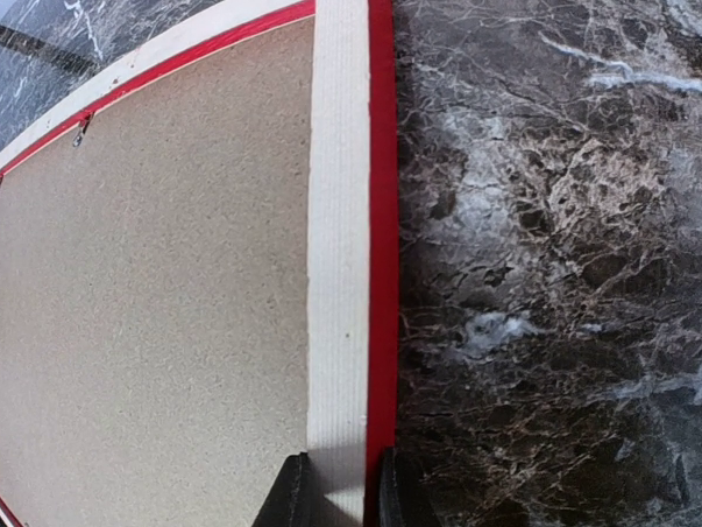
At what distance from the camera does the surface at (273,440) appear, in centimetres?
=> 10.8 centimetres
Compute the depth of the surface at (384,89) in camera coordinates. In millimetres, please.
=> 99 millimetres
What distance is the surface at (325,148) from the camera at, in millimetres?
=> 92 millimetres
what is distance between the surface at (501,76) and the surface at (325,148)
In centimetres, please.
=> 5.1 centimetres
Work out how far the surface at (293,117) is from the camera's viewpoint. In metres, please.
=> 0.115 metres
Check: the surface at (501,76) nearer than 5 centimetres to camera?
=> Nope
